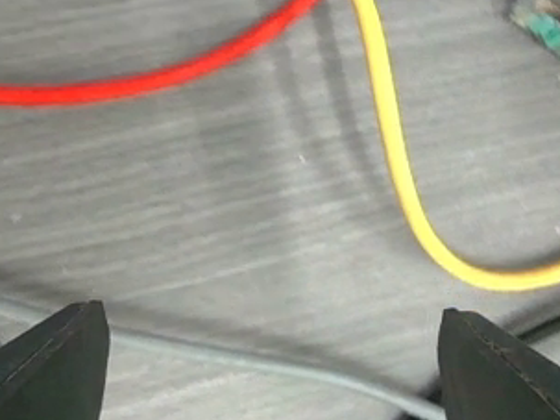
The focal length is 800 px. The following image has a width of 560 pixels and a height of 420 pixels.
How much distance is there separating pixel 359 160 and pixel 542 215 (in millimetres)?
70

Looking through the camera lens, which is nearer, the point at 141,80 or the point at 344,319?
the point at 141,80

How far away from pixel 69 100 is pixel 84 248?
0.048 m

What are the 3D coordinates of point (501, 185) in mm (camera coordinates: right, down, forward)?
(77, -8, 278)

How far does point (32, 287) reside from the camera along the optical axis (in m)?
0.254

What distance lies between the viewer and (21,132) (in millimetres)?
247

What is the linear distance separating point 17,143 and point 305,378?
12.2cm

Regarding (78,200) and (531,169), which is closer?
(78,200)

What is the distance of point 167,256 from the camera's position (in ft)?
0.855

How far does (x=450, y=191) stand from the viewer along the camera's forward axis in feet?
0.903

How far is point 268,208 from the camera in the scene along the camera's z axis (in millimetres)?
264

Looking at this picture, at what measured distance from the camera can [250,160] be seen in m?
0.261

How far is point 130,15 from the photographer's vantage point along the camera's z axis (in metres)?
0.249

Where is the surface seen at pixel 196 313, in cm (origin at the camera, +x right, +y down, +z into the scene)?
(-2.8, 3.4, 26.5)

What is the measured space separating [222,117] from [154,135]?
0.89 inches

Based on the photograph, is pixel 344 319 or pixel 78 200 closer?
pixel 78 200

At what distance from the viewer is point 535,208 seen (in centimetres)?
28.1

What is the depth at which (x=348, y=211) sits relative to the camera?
0.269 metres

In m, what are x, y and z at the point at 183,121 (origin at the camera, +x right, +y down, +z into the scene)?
(-0.031, -0.028, 0.256)

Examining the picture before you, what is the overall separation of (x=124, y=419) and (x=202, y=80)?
114 mm

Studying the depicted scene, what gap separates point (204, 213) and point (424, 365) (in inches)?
3.74
